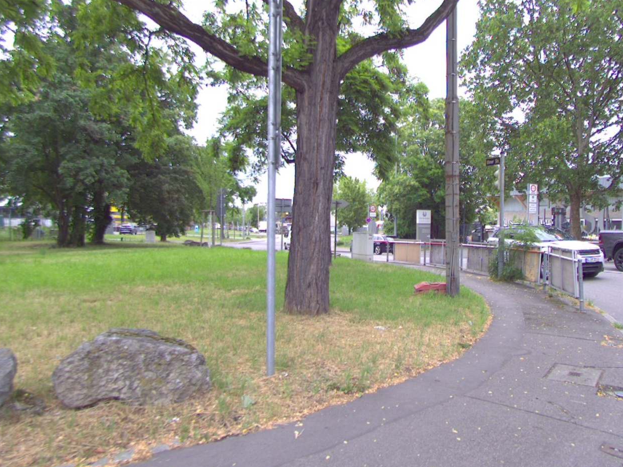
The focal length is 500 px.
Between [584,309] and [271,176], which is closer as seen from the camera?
[271,176]

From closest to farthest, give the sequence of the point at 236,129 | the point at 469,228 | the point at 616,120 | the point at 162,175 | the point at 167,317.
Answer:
the point at 167,317
the point at 236,129
the point at 162,175
the point at 616,120
the point at 469,228

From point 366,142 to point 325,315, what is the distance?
32.3 feet

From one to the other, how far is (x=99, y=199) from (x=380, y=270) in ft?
71.0

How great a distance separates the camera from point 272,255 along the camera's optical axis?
466 cm

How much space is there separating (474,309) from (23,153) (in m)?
22.5

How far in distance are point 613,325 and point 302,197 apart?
5.53 meters

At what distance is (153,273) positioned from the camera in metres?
12.7

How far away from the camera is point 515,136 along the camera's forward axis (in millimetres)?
34101

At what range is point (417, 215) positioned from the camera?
41064 mm

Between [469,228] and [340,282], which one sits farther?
[469,228]

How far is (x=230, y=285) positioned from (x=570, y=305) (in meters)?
6.94

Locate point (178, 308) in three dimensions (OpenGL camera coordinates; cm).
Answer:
(-207, -113, -796)

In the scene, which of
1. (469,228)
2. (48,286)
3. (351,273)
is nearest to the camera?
(48,286)

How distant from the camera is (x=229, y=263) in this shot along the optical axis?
16162mm

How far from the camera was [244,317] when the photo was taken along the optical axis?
24.4 feet

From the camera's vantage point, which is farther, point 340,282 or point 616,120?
point 616,120

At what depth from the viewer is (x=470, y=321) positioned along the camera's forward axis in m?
7.65

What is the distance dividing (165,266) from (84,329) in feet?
28.0

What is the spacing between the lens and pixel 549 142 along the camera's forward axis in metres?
27.1

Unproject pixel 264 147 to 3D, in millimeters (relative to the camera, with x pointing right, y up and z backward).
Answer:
(-1274, 2268, -13756)

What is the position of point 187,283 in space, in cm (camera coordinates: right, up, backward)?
(-266, -105, -1100)

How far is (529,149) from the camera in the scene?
30.7 m
